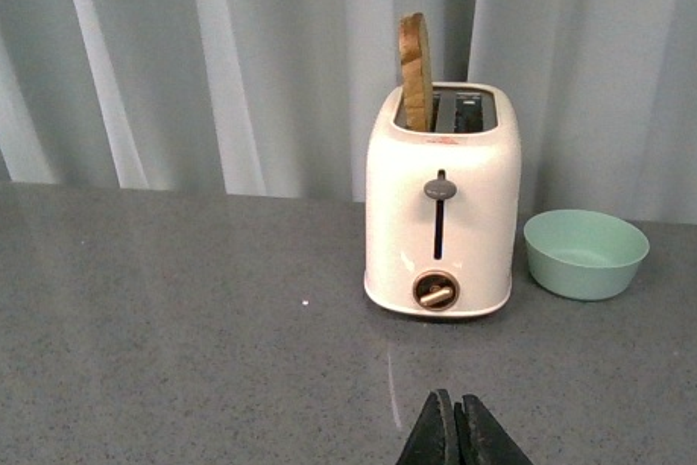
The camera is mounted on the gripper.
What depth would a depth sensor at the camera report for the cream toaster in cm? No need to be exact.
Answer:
Depth: 44 cm.
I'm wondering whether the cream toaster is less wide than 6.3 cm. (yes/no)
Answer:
No.
